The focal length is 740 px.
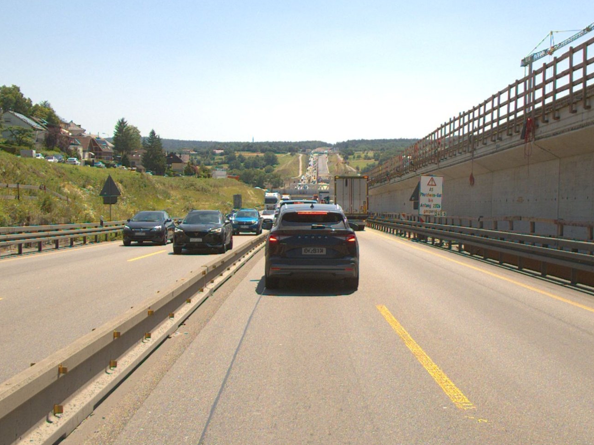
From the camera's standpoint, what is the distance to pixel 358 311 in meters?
11.3

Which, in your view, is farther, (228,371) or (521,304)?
(521,304)

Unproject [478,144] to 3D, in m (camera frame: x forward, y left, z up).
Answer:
(35.51, -8.72, 3.57)

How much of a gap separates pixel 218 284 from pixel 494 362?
747 cm

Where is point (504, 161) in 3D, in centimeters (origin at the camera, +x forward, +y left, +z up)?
(3367, -945, 264)

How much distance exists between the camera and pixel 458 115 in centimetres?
3995

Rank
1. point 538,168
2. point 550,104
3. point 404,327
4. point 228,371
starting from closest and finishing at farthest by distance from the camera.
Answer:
point 228,371 → point 404,327 → point 550,104 → point 538,168

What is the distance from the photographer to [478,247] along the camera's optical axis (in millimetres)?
28076

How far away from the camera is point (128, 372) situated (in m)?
6.72

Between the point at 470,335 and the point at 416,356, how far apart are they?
1477mm

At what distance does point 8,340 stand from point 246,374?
3417 millimetres

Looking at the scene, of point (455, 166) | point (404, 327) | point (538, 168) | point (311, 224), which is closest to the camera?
point (404, 327)

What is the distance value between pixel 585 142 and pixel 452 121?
18.8 m

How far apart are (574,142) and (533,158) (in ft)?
17.6

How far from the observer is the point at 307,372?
7.08m

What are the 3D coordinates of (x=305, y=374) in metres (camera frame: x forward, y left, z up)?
(6.98, -0.08, -1.36)

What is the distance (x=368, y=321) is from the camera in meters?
10.2

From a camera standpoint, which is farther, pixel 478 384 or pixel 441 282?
pixel 441 282

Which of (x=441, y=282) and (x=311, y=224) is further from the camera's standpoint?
(x=441, y=282)

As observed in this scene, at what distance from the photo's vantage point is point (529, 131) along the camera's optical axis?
26.7 meters

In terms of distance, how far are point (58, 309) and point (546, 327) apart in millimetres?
7116

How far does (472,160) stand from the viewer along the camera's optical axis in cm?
3736

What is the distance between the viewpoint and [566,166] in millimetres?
26512
